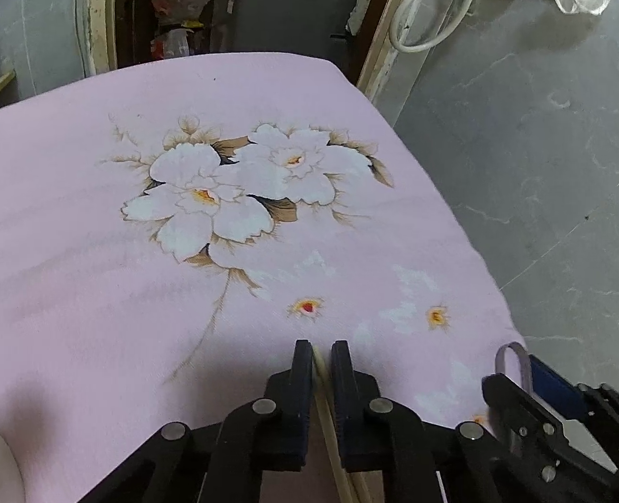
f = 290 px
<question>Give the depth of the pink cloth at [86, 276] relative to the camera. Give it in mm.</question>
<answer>124</answer>
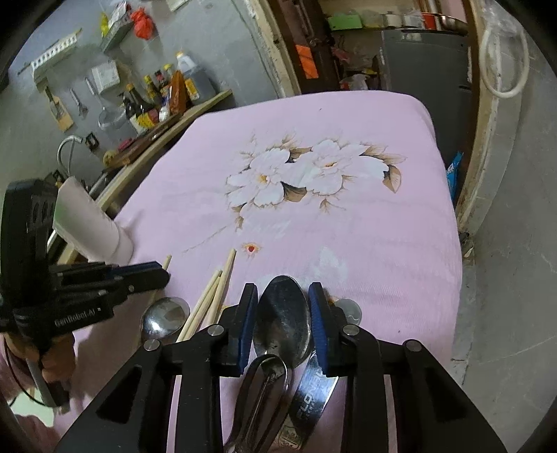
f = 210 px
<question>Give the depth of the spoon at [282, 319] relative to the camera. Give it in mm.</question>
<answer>108</answer>
